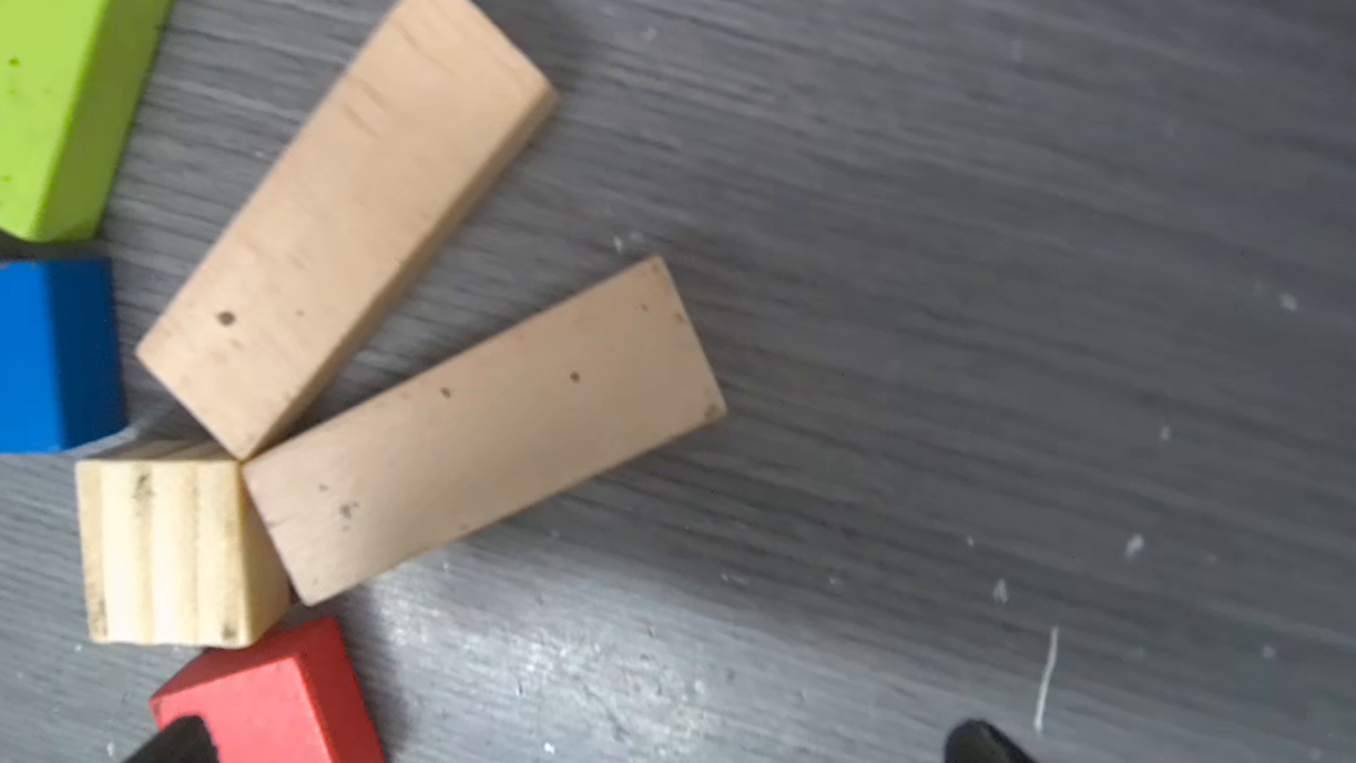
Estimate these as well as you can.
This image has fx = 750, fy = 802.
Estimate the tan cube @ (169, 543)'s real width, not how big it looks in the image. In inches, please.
1.2 inches

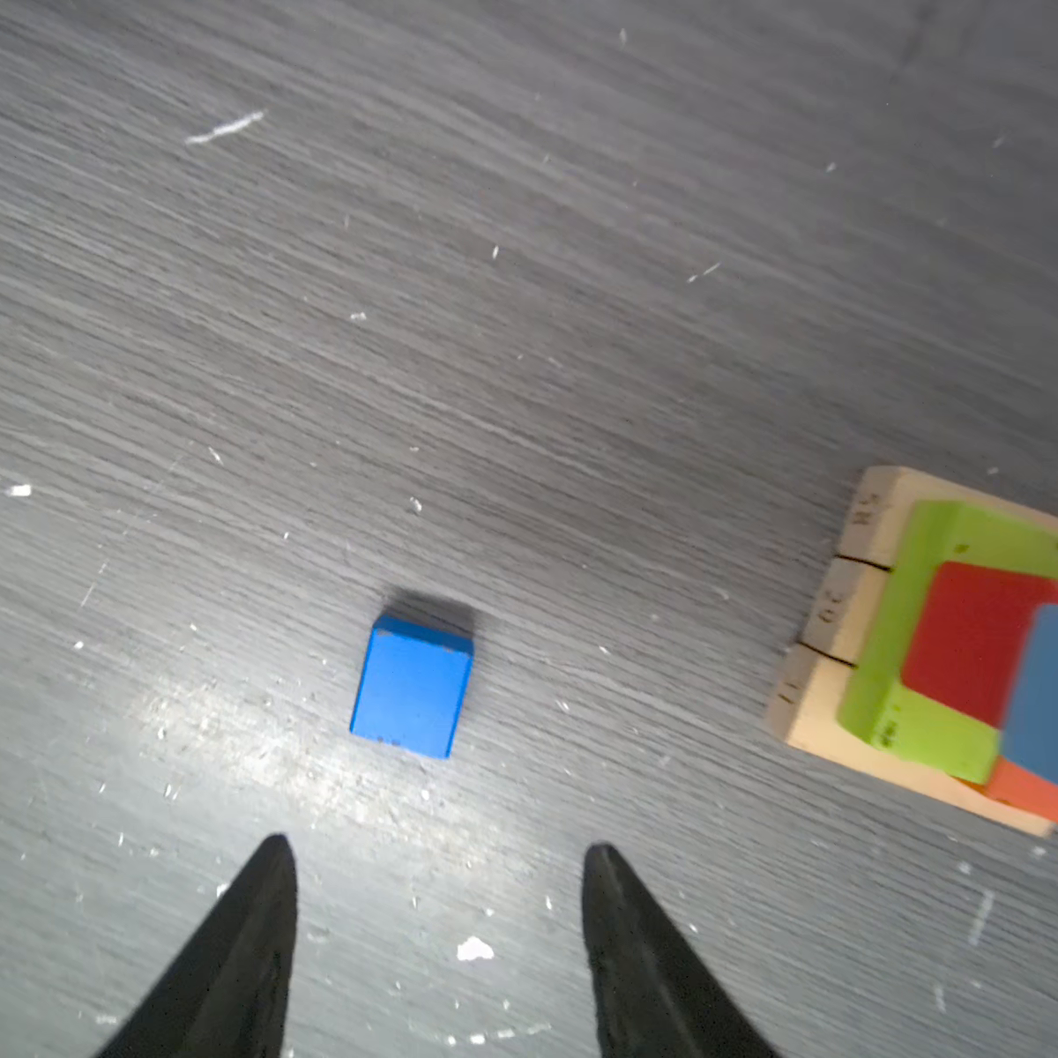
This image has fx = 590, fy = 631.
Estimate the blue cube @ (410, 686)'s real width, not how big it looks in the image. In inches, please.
1.1 inches

